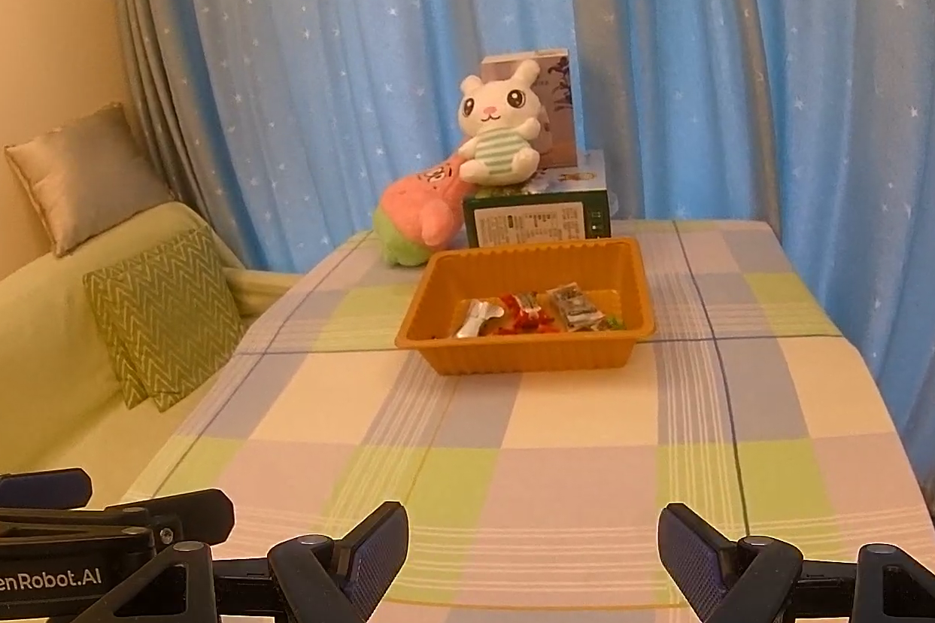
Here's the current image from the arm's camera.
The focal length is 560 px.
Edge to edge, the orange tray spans 27 cm.
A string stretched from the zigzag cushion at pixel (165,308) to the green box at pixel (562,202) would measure 109 cm.
